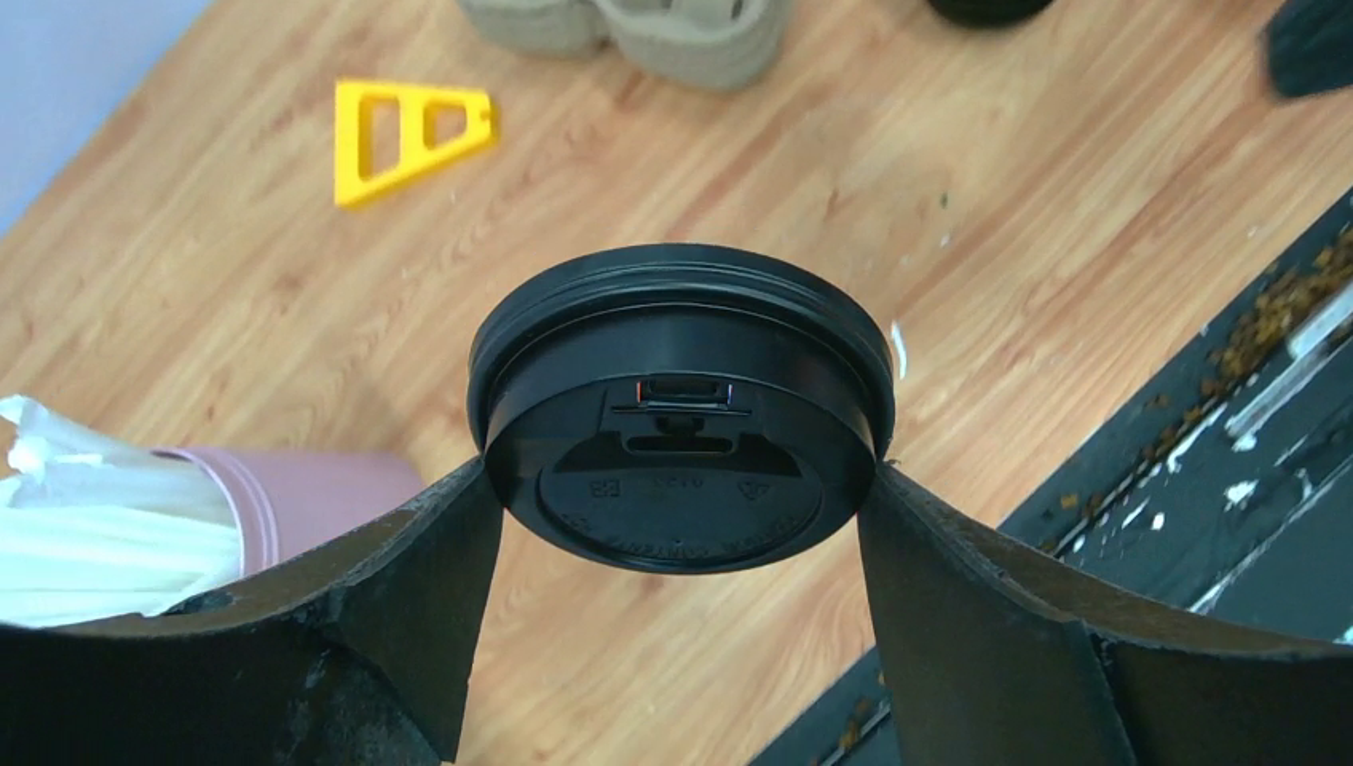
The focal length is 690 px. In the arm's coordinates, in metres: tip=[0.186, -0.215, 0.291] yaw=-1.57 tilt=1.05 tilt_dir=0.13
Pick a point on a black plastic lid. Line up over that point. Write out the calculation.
Black plastic lid: pixel (680, 398)
Spot straight below the gripper: (682, 470)
Error right in the picture: about 0.009 m
Error up in the picture: about 0.011 m
Picture right, in the arm's axes = (cos(yaw), sin(yaw)) = (cos(-1.57), sin(-1.57)) = (0.001, -1.000)
Picture up, in the arm's axes = (-sin(yaw), cos(yaw)) = (1.000, 0.001)
Move = error right * picture right + error up * picture up = 0.009 * (0.001, -1.000) + 0.011 * (1.000, 0.001) = (0.011, -0.009) m
New position = tip + move = (0.186, -0.215) + (0.011, -0.009) = (0.197, -0.224) m
Distance to move = sqrt(0.011^2 + (-0.009)^2) = 0.014 m
Lined up to begin with (within 0.02 m)? 0.014 < 0.02, so yes
